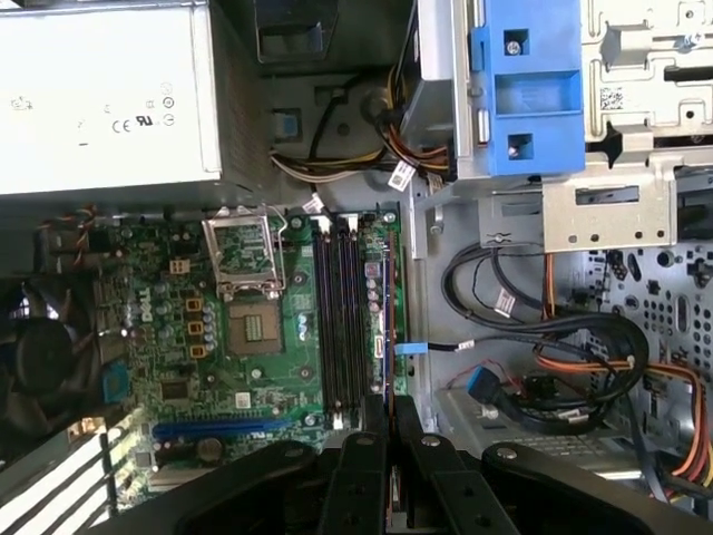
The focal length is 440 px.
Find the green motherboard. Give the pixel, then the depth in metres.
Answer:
(178, 333), 0.347 metres

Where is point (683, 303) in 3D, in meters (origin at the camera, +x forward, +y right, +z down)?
(0.251, 0.188, 0.018)

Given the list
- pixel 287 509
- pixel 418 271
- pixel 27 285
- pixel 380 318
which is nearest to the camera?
pixel 287 509

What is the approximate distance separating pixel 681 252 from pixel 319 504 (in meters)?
0.251

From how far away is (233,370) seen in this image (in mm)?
349

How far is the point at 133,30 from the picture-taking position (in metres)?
0.192

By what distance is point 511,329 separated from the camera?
335 millimetres

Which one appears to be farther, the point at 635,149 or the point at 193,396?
the point at 193,396

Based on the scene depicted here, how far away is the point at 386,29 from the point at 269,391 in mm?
268

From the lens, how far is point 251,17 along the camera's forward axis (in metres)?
0.218

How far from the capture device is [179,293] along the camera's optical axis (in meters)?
0.344

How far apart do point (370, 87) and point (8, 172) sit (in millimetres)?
242

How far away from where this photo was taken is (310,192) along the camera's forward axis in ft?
1.134

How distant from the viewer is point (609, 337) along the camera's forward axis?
1.010 feet

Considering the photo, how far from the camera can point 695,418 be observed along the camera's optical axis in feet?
0.711

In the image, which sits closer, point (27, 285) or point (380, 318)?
point (27, 285)

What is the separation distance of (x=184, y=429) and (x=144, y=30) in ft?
0.917

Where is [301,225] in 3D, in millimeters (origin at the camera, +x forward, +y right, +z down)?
(340, -43, -36)
